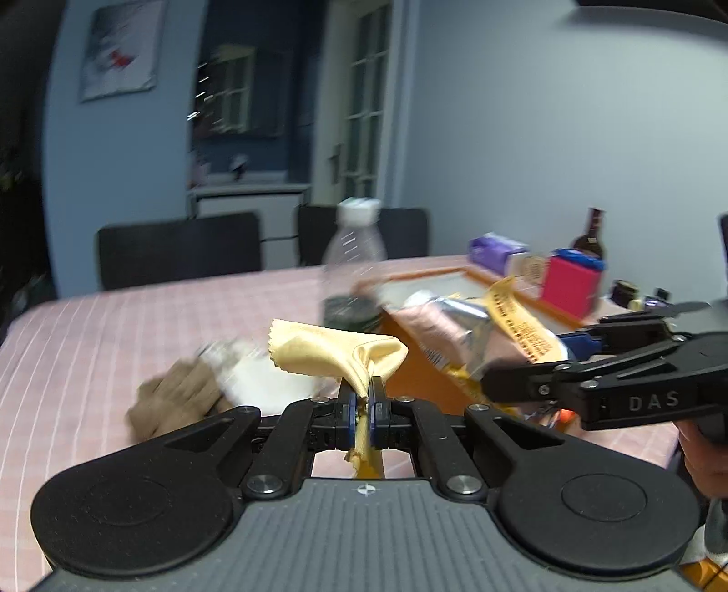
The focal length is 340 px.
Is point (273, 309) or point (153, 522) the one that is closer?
point (153, 522)

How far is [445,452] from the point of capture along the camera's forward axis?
72 mm

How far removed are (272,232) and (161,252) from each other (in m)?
1.544

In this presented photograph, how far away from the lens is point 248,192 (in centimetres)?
197.5

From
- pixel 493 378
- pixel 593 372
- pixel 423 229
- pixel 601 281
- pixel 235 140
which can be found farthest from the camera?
pixel 235 140

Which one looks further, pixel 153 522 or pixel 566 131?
pixel 566 131

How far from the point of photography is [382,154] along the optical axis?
141.8 centimetres

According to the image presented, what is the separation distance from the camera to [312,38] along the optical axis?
184.8 centimetres

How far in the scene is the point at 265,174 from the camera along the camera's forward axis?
2.444 meters

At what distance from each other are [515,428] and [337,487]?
5.3cm

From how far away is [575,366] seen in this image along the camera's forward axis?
0.121 m

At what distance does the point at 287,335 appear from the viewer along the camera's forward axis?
0.163 m

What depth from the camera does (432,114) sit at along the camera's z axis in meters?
1.155

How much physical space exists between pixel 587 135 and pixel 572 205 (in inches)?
7.91

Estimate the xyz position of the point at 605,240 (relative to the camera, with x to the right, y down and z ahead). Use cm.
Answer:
(61.4, -16.4, 70.5)

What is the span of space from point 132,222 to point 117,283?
1.312m

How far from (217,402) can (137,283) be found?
479 millimetres

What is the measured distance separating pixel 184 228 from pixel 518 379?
76.7cm

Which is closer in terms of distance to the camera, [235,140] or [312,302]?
[312,302]

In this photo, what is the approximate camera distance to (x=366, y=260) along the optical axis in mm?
322

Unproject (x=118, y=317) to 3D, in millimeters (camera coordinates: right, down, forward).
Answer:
(-450, 23, 501)

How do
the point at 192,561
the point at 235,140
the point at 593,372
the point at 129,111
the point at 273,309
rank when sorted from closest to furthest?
the point at 192,561 < the point at 593,372 < the point at 273,309 < the point at 129,111 < the point at 235,140

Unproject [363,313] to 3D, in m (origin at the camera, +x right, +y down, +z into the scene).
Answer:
(-0.002, 0.009, 0.333)
